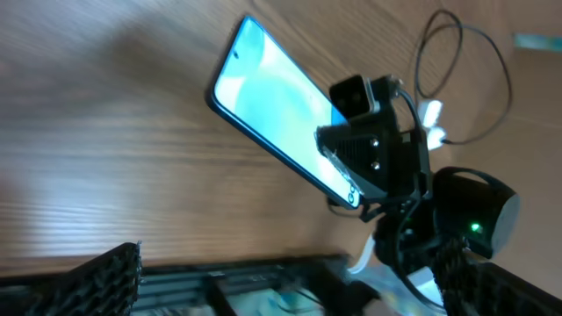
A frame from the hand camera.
**Compute the x-y correction (end-effector frame, no approach) needed to point the gripper at the phone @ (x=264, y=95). Measure in millimetres. A rough figure will do.**
Left by 10 mm, up by 29 mm

**How much further along its pointing direction must the tool tip go to reach the level of the phone, in millimetres? A rough figure will do.**
107 mm

